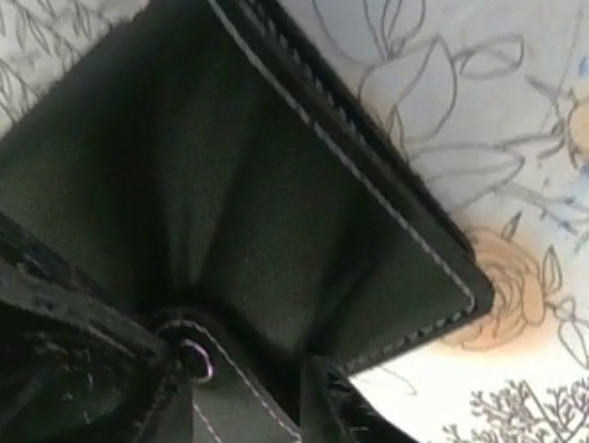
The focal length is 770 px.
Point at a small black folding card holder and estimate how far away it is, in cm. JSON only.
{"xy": [200, 172], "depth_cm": 13.1}
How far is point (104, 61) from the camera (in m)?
0.127
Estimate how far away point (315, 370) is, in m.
0.138
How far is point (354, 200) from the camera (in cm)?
12.7
